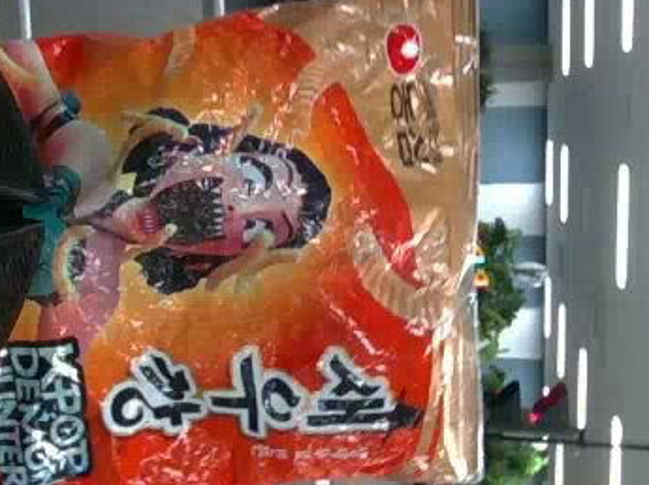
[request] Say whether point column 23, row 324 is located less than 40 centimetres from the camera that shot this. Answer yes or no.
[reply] Yes.
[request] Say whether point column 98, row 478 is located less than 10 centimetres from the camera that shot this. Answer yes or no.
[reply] No.
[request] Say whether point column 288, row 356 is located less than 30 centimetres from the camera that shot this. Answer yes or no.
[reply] Yes.
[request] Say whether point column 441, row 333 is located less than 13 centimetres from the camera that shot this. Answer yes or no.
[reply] No.
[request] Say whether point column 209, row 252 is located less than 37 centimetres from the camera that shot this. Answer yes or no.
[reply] Yes.
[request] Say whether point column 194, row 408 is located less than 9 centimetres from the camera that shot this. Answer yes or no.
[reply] No.
